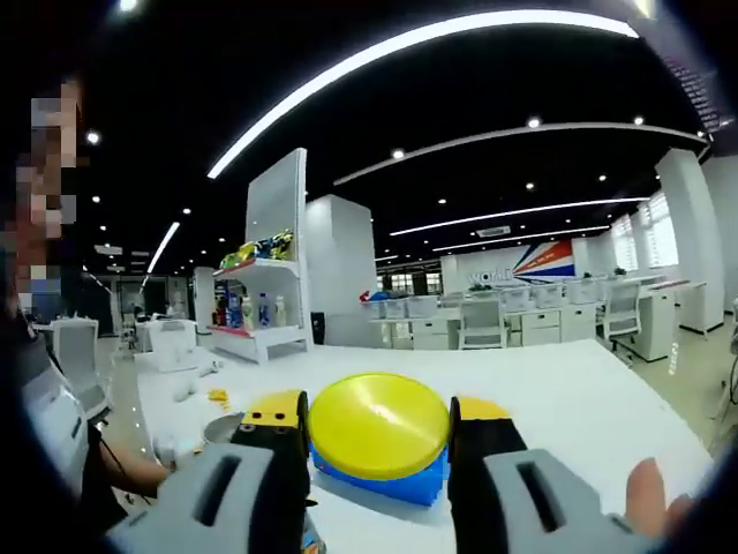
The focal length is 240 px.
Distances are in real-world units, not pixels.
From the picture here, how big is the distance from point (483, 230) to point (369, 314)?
12.477 ft

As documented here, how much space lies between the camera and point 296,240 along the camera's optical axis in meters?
1.399

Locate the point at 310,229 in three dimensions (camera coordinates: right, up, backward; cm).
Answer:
(-101.9, 70.1, -336.1)

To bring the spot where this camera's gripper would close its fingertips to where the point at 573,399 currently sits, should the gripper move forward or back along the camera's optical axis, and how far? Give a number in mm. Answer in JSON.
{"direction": "forward", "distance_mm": 272}

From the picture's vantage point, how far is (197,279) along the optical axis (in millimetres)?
5596

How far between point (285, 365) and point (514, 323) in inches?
84.33

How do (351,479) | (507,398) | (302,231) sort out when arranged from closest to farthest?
1. (351,479)
2. (507,398)
3. (302,231)

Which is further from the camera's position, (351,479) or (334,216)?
(334,216)

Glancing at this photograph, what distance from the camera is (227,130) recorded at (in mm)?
1885

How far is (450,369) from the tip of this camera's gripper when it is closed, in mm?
818

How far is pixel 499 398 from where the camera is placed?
0.536 m

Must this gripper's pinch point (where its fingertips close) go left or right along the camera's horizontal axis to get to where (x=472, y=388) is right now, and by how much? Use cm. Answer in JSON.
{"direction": "right", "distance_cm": 26.3}

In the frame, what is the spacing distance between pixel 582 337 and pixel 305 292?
8.041 ft

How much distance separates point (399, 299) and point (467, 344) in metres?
0.960

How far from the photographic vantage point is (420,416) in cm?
8.4

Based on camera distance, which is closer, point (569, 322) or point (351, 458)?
point (351, 458)

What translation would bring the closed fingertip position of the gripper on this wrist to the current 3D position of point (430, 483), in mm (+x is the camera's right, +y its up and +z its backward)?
(51, -203, -92)

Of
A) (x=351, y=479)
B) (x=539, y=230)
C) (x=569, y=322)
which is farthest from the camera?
(x=539, y=230)

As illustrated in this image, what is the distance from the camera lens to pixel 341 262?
3.294m

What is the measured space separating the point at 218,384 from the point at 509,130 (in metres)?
3.260

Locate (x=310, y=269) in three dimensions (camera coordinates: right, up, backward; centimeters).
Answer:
(-98.0, 11.4, -327.8)

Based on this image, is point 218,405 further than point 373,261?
No

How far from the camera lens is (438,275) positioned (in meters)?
5.497

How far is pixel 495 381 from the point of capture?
25.97 inches

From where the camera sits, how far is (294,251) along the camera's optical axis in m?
1.394

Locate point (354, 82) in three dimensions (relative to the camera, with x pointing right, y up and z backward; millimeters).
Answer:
(-249, 1808, -1708)

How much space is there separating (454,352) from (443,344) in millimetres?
1465
